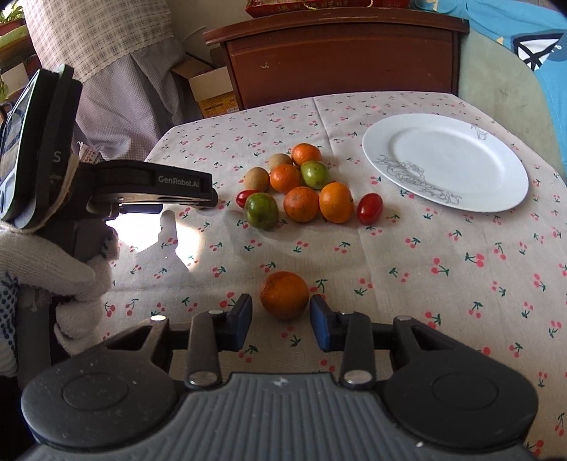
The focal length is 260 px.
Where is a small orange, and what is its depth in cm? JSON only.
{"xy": [335, 199], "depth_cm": 20.1}
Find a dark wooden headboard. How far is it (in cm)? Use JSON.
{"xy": [284, 56], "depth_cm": 39.2}
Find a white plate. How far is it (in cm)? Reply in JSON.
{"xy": [445, 160], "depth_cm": 24.2}
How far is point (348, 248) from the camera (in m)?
0.197
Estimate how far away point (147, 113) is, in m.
0.506
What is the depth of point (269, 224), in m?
0.219
